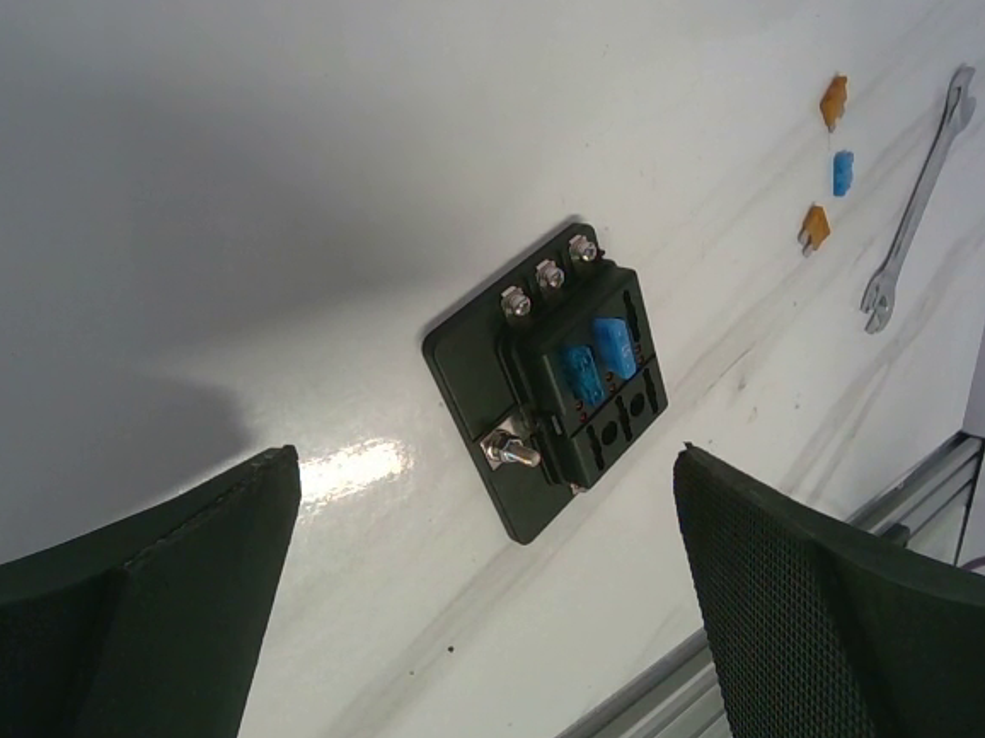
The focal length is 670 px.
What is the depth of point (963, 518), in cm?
68.0
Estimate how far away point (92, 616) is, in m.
0.08
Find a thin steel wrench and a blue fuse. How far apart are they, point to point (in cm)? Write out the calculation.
Thin steel wrench: at (878, 302), depth ~ 38.1 cm
Blue fuse: at (612, 336), depth ~ 19.1 cm
Offset in the image plane ~ 19.2 cm
Depth offset = 38.1 - 19.1 = 19.0 cm
Total distance = sqrt(offset in the image plane**2 + depth offset**2) = sqrt(19.2**2 + 19.0**2) = 27.0 cm
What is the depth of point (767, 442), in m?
0.34
